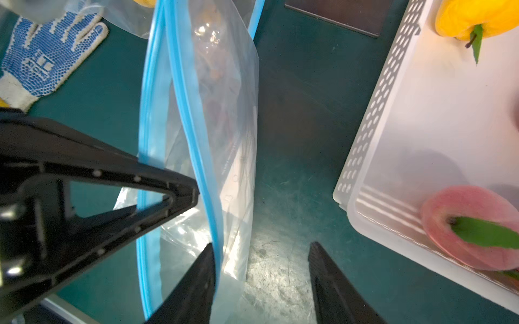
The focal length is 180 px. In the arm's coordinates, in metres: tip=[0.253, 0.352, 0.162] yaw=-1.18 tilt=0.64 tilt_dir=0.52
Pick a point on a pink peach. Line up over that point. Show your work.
Pink peach: pixel (454, 204)
Going straight down, the gripper lands at: (271, 214)
Error right in the image ≈ 0.196 m
Error up in the image ≈ 0.019 m
Image right, in the arm's axes = (cos(yaw), sin(yaw)) = (cos(-1.18), sin(-1.18)) = (0.381, -0.925)
Image up, in the arm's axes = (-sin(yaw), cos(yaw)) = (0.925, 0.381)
Move = error right · image right + error up · image up = 0.196 · (0.381, -0.925) + 0.019 · (0.925, 0.381) = (0.092, -0.174) m
Goal = tip + move = (0.253, 0.352) + (0.092, -0.174) = (0.345, 0.178) m
Distance to move = √(0.092² + (-0.174)²) = 0.197 m
Lined up to begin with (within 0.02 m)? 0.197 ≥ 0.02, so no
